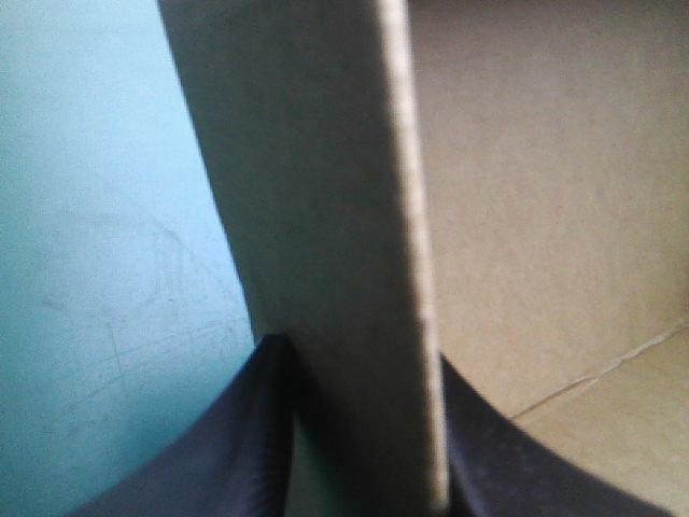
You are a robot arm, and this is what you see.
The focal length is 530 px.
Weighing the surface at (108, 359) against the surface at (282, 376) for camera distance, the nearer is the surface at (282, 376).
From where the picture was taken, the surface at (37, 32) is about 42.2 centimetres away.
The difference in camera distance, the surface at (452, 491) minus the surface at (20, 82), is -33.1 centimetres.
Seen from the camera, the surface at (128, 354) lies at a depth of 35.1 centimetres.
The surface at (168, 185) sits 41.3 centimetres from the camera.
